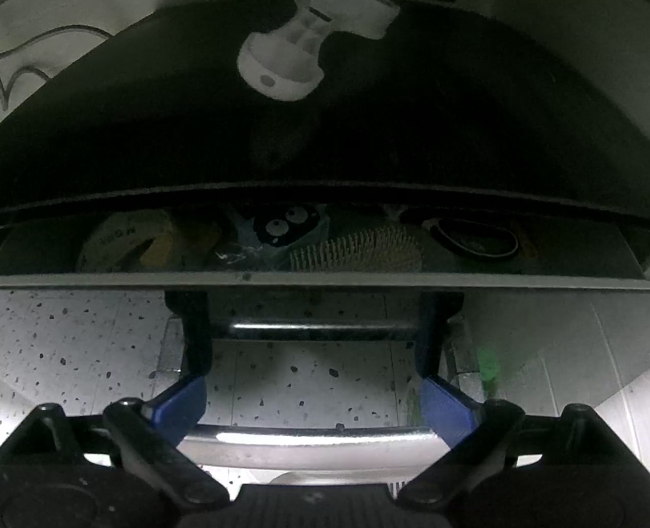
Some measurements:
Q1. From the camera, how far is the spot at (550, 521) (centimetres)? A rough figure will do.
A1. 4 centimetres

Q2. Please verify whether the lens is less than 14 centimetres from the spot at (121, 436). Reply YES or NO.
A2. YES

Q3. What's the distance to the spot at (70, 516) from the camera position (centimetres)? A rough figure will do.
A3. 4 centimetres

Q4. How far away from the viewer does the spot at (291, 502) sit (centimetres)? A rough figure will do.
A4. 5 centimetres

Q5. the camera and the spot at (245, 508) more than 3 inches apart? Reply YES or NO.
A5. NO

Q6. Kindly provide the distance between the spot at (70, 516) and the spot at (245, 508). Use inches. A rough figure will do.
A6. 1 inch

